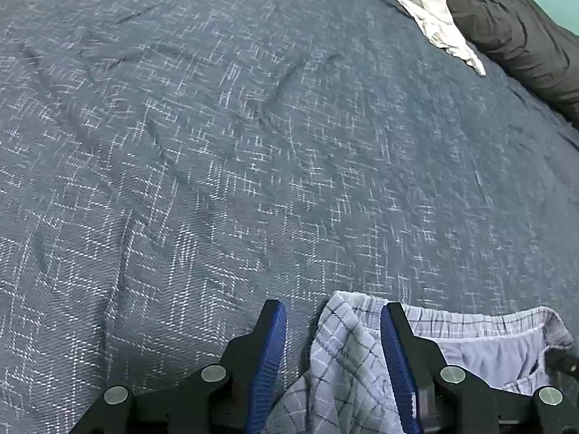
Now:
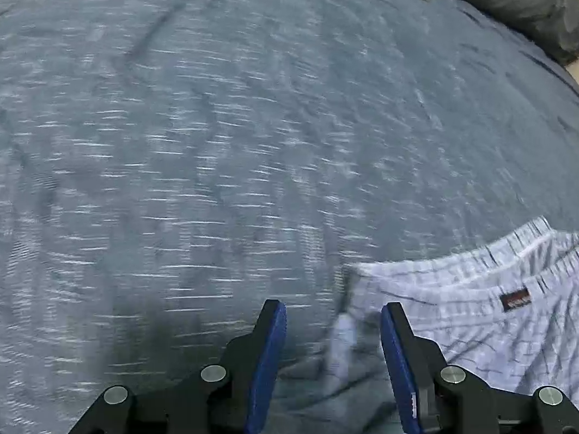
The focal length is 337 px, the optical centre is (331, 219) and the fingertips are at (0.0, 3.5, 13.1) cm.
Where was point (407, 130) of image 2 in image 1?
[467, 207]
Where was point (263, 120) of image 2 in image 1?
[371, 185]
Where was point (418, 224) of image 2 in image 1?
[472, 285]
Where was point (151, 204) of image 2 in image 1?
[297, 241]
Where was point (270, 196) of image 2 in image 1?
[378, 249]
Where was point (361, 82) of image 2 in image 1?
[436, 161]
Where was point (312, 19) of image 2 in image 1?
[398, 94]
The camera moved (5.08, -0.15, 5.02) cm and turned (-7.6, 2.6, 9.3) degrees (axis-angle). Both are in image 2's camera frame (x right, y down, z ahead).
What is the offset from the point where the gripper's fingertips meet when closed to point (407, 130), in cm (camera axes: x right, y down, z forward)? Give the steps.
In image 1: (467, 207)
Lens distortion: too large to triangulate
Depth by eye ≈ 25.1 cm
Right of the camera ≈ 5.9 cm
Down from the camera ≈ -7.0 cm
From the fingertips = (right, down, depth) - fingertips = (5.9, -7.0, 25.1) - (0.0, 3.5, 13.1) = (5.9, -10.5, 12.0) cm
Between the fingers? no
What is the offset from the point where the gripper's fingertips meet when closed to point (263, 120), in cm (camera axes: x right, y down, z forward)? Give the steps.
In image 1: (371, 185)
Lens distortion: small
With the camera's turn undone = (371, 185) rotated by (7.6, -2.6, -9.3) degrees = (347, 134)
Shift in x = 347 - 263 = 84 px
Pixels from centre = 347 - 331 = 16 px
Depth = (focal length * move right - pixels from centre * move ahead) / shift = (337 * 5.08 - 16 * 5.02) / 84 = (1711.96 - 80.32) / 84 = 1631.64 / 84 = 19.4 cm
Right of the camera ≈ -4.1 cm
Down from the camera ≈ -6.0 cm
From the fingertips = (right, down, depth) - fingertips = (-4.1, -6.0, 19.4) - (0.0, 3.5, 13.1) = (-4.1, -9.5, 6.3) cm
Between the fingers? no
